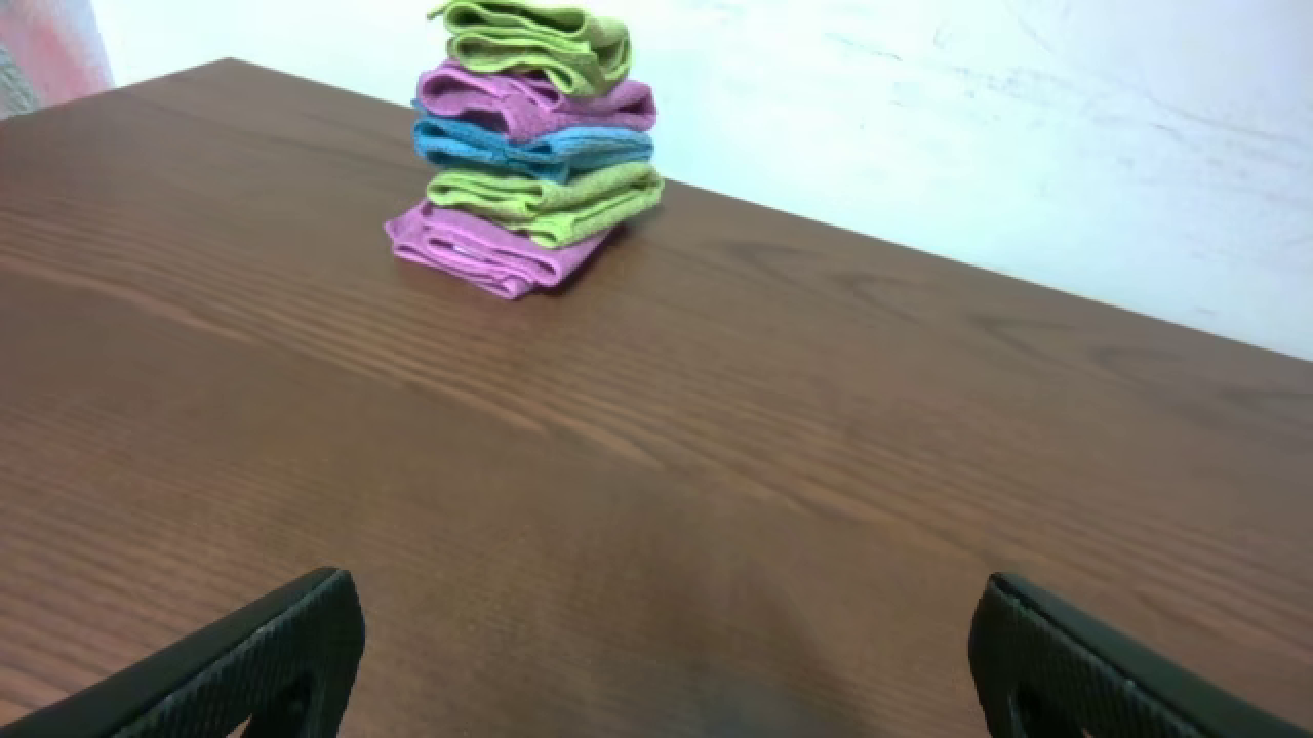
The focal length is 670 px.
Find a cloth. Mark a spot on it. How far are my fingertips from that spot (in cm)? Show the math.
Where the fingertips would meet: pixel (655, 605), depth: about 9.5 cm
Cloth: pixel (513, 37), depth: about 39.5 cm
Forward = object depth - fingertip depth = 39.5 - 9.5 = 30.0 cm
Right of the fingertips: about -8.7 cm
Down from the fingertips: about -23.2 cm
Distance = sqrt(forward^2 + right^2 + down^2) = sqrt(30.0^2 + (-8.7)^2 + (-23.2)^2) = 38.9 cm
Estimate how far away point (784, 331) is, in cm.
45.1
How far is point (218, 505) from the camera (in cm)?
26.8
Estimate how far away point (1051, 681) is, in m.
0.077
